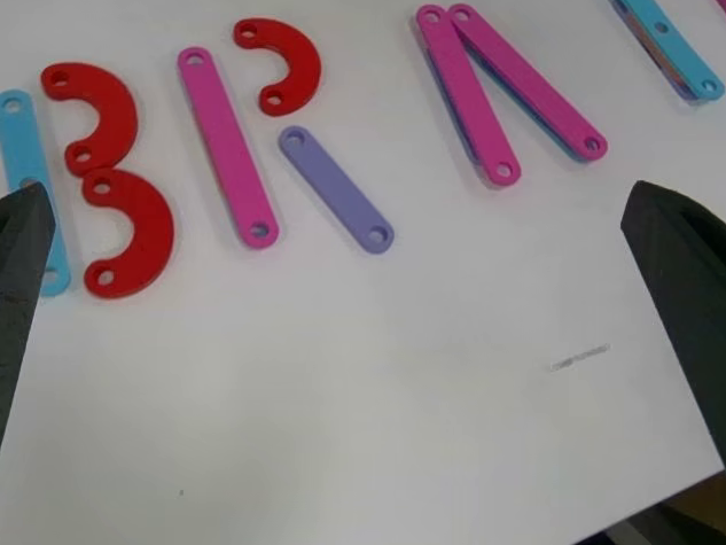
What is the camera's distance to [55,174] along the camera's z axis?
0.370 meters

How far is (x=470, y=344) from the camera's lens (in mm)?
381

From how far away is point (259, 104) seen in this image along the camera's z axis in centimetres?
40.8

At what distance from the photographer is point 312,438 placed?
0.345 metres

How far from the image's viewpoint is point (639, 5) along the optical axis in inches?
19.34

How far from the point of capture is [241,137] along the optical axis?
1.289 ft

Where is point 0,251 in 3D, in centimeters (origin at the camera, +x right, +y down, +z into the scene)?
(-4.9, -0.3, 9.6)

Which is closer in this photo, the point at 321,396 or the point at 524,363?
the point at 321,396

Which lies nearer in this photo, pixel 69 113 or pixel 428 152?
pixel 69 113

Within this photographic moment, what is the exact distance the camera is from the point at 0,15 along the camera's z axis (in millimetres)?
404

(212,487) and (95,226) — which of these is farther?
(95,226)

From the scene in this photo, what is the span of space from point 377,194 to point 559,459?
16.1cm

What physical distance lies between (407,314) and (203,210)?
0.118 m

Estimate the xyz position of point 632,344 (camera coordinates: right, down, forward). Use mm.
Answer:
(138, 37, 400)

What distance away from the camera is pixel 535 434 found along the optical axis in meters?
0.368

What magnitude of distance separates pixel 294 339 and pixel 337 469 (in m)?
0.065

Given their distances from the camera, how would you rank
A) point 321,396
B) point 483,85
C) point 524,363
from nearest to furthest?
point 321,396 < point 524,363 < point 483,85

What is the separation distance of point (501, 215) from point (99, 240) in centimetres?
21.6

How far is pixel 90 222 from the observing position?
0.364 metres

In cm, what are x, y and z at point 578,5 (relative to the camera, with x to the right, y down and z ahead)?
(14.1, -17.8, 49.8)

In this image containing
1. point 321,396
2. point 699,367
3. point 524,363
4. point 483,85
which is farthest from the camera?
point 483,85

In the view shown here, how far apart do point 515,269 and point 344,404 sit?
0.397 feet

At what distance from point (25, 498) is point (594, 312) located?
0.292m
